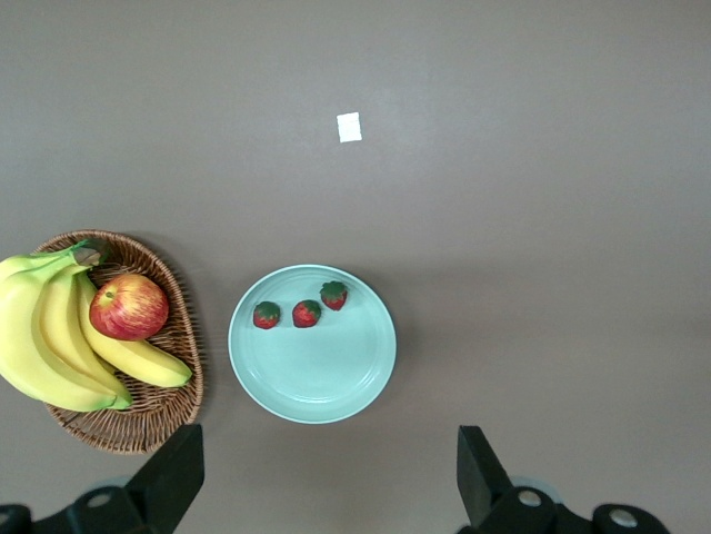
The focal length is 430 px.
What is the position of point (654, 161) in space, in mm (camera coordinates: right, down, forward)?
(331, -123, 477)

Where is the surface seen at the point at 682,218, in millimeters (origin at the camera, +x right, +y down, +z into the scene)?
(370, -61, 488)

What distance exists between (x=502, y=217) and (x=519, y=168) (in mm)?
57

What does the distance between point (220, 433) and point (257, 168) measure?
0.34 m

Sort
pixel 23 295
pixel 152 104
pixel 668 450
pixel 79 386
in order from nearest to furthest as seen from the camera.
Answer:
pixel 23 295 → pixel 79 386 → pixel 152 104 → pixel 668 450

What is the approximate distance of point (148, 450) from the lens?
531mm

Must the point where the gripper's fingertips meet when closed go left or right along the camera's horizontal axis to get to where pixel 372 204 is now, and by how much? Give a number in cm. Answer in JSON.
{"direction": "right", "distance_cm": 2.6}

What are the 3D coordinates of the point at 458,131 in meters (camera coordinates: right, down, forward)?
(0.111, -0.156, 0.479)

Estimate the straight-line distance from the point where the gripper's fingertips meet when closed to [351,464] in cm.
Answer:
44.3

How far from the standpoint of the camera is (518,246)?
50.1 cm

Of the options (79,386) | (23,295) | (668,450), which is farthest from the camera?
(668,450)

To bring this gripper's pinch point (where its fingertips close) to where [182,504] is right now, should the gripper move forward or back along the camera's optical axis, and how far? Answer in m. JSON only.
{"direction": "back", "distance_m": 0.031}

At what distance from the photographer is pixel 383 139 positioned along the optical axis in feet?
1.59

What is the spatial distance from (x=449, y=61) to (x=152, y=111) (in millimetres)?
337

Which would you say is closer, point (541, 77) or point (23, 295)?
point (23, 295)

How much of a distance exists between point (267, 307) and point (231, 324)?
0.150 feet

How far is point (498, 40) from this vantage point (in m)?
0.46

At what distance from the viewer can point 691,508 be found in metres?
0.56

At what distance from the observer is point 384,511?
575 mm

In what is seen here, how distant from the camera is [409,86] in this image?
1.546 feet

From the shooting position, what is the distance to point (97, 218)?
0.51m

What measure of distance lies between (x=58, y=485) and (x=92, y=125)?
0.48 meters

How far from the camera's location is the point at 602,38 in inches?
17.90

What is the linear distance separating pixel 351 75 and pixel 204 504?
0.58 metres

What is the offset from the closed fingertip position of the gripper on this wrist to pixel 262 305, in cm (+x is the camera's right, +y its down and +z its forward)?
(-10.3, -2.3, 34.2)

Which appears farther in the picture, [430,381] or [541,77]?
[430,381]

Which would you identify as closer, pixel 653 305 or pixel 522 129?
pixel 522 129
